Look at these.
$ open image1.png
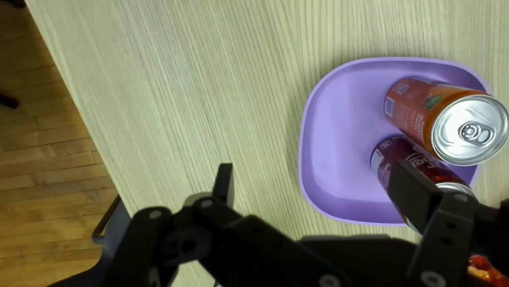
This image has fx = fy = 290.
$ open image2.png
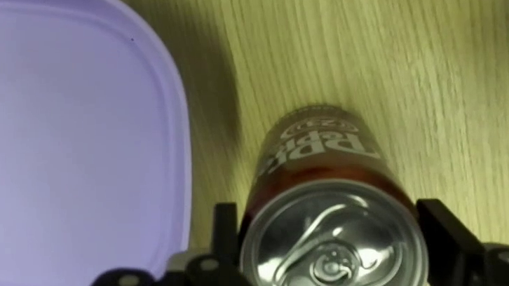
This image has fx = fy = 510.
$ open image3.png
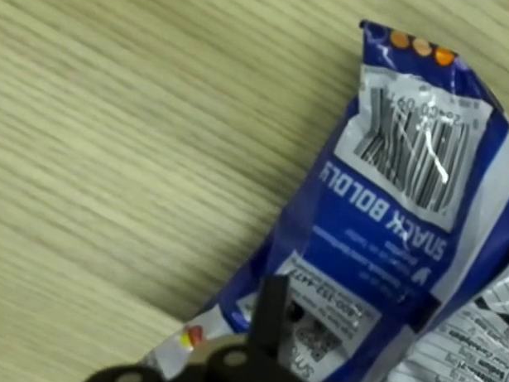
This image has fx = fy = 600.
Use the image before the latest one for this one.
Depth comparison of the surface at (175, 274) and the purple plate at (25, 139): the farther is the purple plate at (25, 139).
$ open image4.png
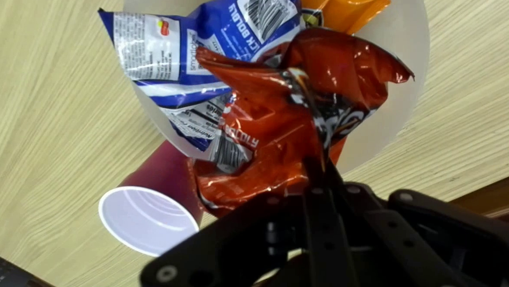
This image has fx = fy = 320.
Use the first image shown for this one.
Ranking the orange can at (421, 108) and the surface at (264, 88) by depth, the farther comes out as the surface at (264, 88).
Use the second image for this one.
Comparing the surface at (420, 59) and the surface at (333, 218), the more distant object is the surface at (420, 59).
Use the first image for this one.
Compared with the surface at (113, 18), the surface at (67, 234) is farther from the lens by 107.7cm.
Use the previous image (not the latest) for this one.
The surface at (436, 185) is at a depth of 14.0cm.
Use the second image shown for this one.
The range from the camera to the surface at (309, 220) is 14.8cm.
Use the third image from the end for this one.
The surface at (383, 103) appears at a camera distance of 23.9cm.
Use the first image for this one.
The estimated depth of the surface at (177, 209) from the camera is 38.5cm.
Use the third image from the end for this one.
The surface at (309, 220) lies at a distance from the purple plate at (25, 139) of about 17.2cm.
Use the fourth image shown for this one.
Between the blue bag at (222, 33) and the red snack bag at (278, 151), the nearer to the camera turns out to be the red snack bag.
